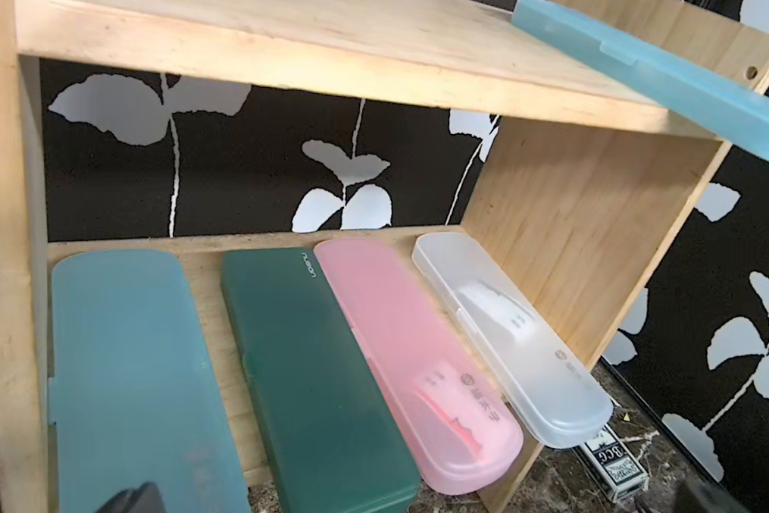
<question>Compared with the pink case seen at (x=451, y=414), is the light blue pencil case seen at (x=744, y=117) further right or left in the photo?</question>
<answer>right</answer>
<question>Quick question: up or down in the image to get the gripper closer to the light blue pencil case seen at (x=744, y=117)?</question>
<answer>up</answer>
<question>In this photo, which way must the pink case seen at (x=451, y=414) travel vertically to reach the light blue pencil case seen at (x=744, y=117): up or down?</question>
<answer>up</answer>
